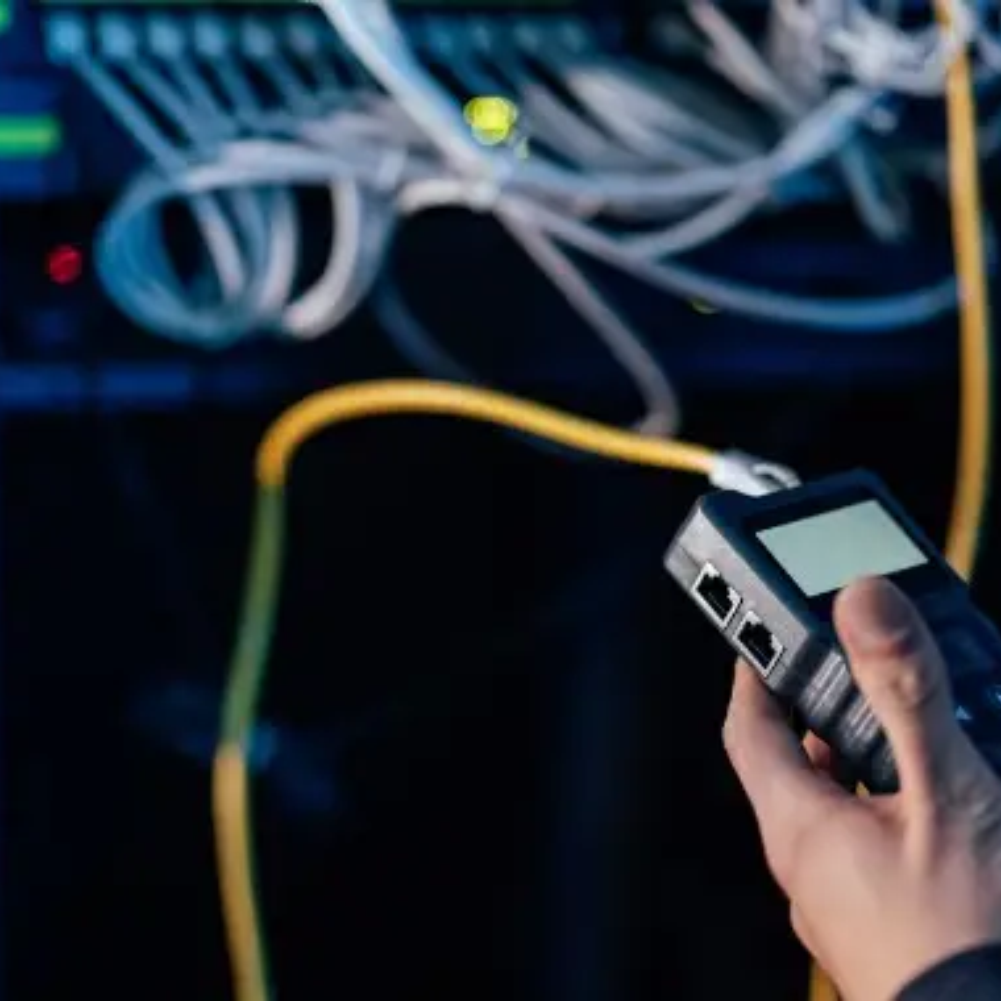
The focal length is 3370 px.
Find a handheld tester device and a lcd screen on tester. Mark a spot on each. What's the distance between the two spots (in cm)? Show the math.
Handheld tester device: at (807, 657), depth: about 80.7 cm
Lcd screen on tester: at (841, 546), depth: about 83.9 cm
Offset across the image: about 2.8 cm
Depth offset = 83.9 - 80.7 = 3.2 cm
Distance = sqrt(offset across the image^2 + depth offset^2) = sqrt(2.8^2 + 3.2^2) = 4.3 cm
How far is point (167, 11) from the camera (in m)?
0.843
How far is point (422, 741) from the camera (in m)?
0.912
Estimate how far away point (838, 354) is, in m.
0.898
